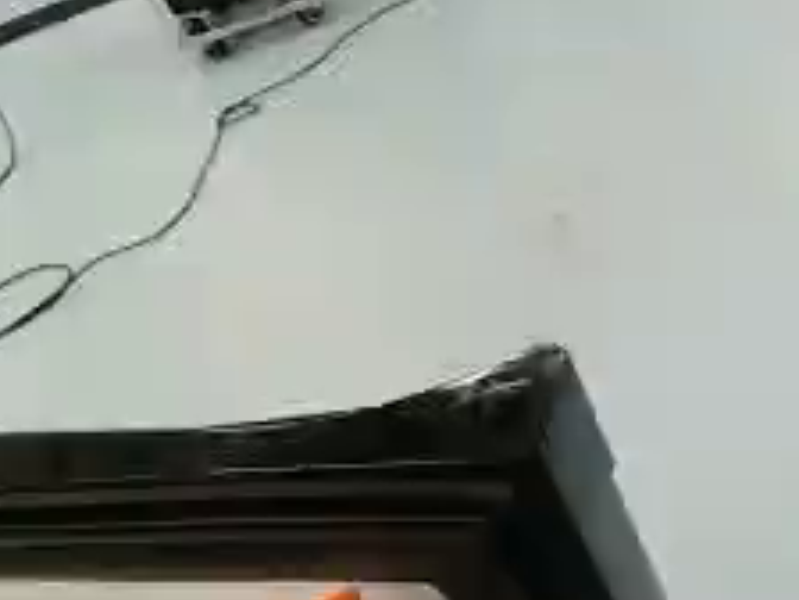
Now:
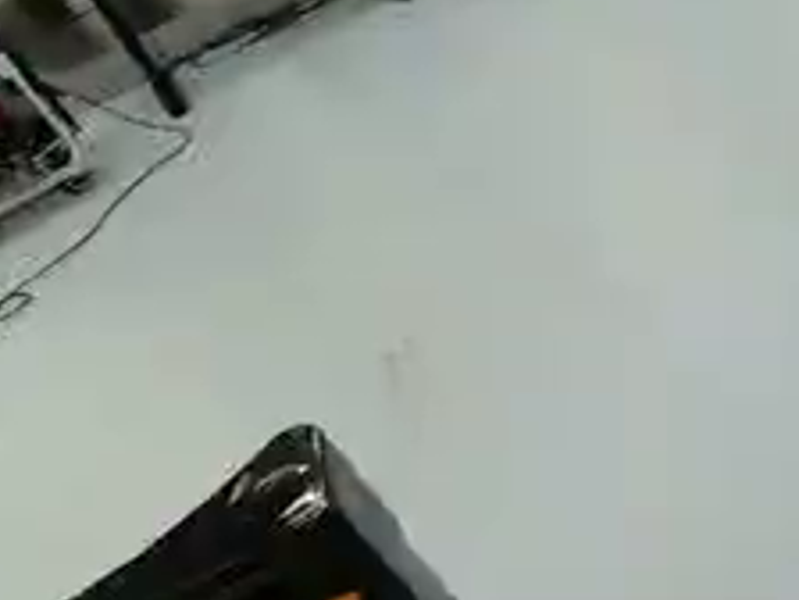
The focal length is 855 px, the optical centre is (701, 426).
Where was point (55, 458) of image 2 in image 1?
[258, 248]
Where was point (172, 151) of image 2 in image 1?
out of view
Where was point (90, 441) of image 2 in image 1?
[290, 239]
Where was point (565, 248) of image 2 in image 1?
[740, 150]
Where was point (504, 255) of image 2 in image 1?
[682, 146]
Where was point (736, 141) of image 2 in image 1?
out of view
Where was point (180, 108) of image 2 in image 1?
out of view
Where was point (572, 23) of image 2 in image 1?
out of view
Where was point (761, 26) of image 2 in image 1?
out of view
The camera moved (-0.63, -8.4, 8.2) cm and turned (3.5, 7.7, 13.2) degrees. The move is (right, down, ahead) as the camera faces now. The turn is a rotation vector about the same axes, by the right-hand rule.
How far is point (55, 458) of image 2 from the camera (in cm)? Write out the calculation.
Same point in image 1: (258, 248)
Lens distortion: small
Corrected for the turn = (258, 248) rotated by (-3.5, -7.7, -13.2) degrees = (79, 416)
Parallax in y = 416 - 458 = -42 px
Pixels from centre = 416 - 426 = -10 px
Depth = (focal length * move down - pixels from centre * move ahead) / parallax = (855 * (-8.4) - (-10) * 8.2) / (-42) = (-7182 - (-82)) / (-42) = -7100 / (-42) = 169.0 cm
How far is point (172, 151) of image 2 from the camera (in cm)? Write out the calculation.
Same point in image 1: out of view, so can't triangulate
Depth ~ 266.8 cm
